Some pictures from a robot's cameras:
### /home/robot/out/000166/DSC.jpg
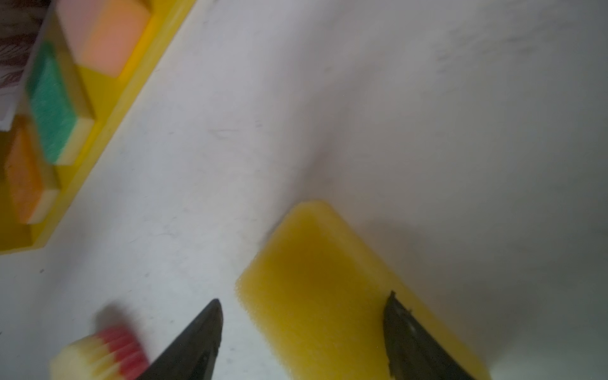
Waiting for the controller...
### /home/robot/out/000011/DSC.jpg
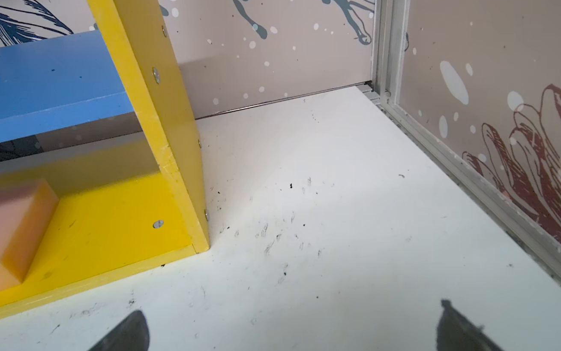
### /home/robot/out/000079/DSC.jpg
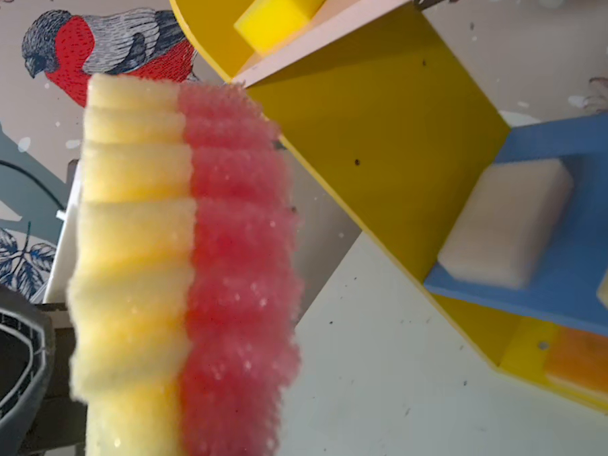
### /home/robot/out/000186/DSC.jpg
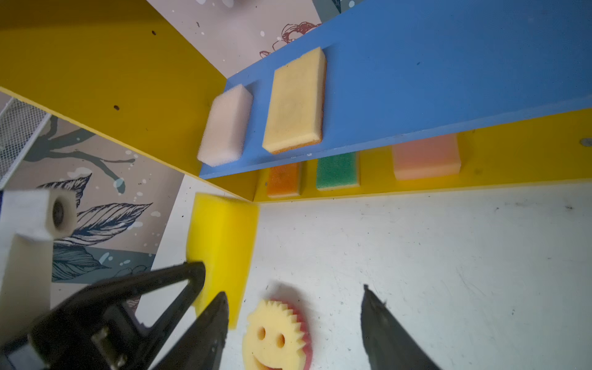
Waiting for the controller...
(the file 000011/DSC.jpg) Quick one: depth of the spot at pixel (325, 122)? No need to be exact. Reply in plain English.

The camera depth at the spot at pixel (325, 122) is 0.40 m.

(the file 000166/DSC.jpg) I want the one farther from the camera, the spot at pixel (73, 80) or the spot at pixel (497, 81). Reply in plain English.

Of the spot at pixel (73, 80) and the spot at pixel (497, 81), the more distant from the viewpoint is the spot at pixel (73, 80).

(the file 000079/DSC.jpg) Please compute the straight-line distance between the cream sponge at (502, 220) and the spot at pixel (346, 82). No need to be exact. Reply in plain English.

Taking depth into account, the cream sponge at (502, 220) and the spot at pixel (346, 82) are 0.17 m apart.

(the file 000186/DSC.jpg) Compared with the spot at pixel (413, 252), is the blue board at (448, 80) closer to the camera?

yes

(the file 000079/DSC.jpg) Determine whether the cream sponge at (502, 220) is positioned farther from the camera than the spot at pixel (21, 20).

no

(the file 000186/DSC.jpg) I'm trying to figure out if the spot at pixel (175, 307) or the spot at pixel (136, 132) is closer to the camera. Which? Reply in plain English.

Depth-wise, of the spot at pixel (175, 307) and the spot at pixel (136, 132), the nearer is the spot at pixel (175, 307).

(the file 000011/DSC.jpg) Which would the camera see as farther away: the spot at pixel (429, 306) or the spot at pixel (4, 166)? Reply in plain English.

Between the spot at pixel (429, 306) and the spot at pixel (4, 166), the more distant from the lens is the spot at pixel (4, 166).

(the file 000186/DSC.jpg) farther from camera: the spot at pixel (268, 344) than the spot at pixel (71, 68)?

yes

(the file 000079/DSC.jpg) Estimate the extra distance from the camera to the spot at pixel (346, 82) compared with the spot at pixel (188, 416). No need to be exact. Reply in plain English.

The depth offset of the spot at pixel (346, 82) relative to the spot at pixel (188, 416) is 0.36 m.

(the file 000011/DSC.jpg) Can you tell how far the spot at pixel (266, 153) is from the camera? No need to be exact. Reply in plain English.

Seen from the camera, the spot at pixel (266, 153) lies at a depth of 0.36 m.

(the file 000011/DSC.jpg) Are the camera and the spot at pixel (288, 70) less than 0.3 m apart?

no

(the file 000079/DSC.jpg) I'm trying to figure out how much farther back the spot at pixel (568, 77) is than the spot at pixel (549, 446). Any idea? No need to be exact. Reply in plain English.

The difference in camera distance, the spot at pixel (568, 77) minus the spot at pixel (549, 446), is 0.13 m.

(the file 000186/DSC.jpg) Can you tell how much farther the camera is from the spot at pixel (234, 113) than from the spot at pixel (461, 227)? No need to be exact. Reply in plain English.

The additional distance from the camera to the spot at pixel (234, 113), beyond the spot at pixel (461, 227), is 0.05 m.

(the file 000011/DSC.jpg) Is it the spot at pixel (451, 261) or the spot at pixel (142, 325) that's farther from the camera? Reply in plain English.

Comparing the spot at pixel (451, 261) with the spot at pixel (142, 325), the object at greater depth is the spot at pixel (451, 261).

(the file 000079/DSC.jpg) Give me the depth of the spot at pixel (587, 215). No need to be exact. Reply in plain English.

The camera depth at the spot at pixel (587, 215) is 0.42 m.

